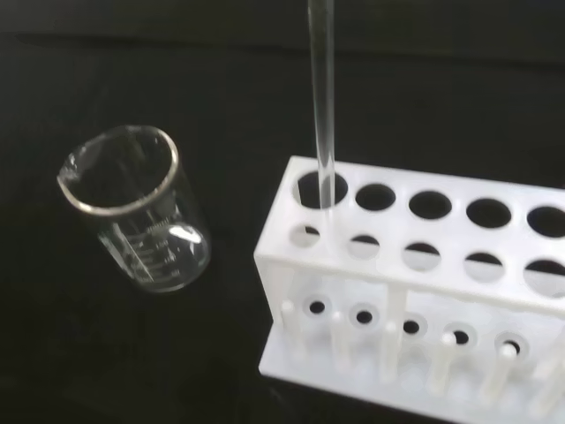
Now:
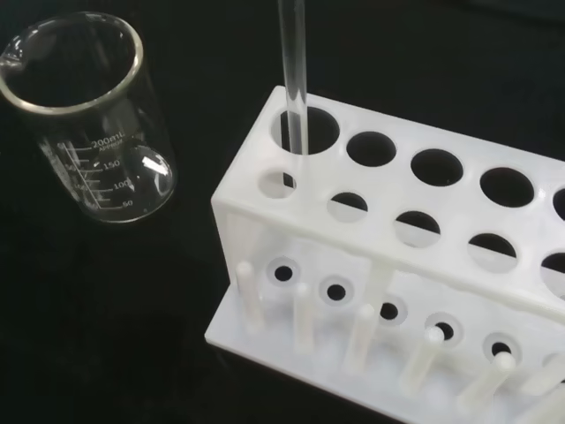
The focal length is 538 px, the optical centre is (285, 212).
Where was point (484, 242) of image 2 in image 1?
[482, 257]
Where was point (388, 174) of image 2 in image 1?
[392, 215]
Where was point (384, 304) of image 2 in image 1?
[406, 321]
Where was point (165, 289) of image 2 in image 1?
[219, 336]
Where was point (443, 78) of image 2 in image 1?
[425, 121]
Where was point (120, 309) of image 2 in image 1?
[184, 358]
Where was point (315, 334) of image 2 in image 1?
[352, 355]
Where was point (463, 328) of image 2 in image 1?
[477, 332]
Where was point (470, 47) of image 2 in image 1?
[444, 91]
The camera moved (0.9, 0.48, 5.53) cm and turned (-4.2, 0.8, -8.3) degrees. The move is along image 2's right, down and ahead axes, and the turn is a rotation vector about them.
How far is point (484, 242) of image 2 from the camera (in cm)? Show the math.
Same point in image 1: (482, 257)
Lens distortion: small
Without the rotation = (482, 257) rotated by (4.2, -0.8, 8.3) degrees = (467, 245)
Shift in x = 467 − 484 = -17 px
Pixels from centre = 467 − 285 = 182 px
Depth = (focal length × move right − pixels from centre × move ahead) / shift = (538 × 0.9 − 182 × 5.53) / (-17) = (484.2 − 1006.46) / (-17) = -522.26 / (-17) = 30.7 cm
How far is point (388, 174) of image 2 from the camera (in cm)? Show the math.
Same point in image 1: (392, 215)
Lens distortion: small
Without the rotation = (392, 215) rotated by (4.2, -0.8, 8.3) degrees = (386, 191)
Shift in y = 191 − 174 = 17 px
Pixels from centre = 191 − 212 = -21 px
Depth = (focal length × move down − pixels from centre × move ahead) / shift = (538 × 0.48 − (-21) × 5.53) / 17 = (258.24 − (-116.13)) / 17 = 374.37 / 17 = 22.0 cm
